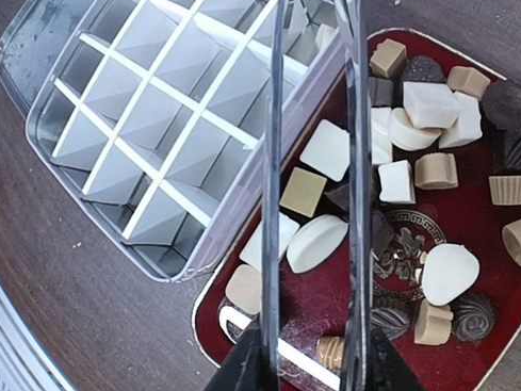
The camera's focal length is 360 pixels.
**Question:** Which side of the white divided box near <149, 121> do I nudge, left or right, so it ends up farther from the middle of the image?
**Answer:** right

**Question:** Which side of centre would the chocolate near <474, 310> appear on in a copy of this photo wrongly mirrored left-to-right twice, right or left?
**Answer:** right

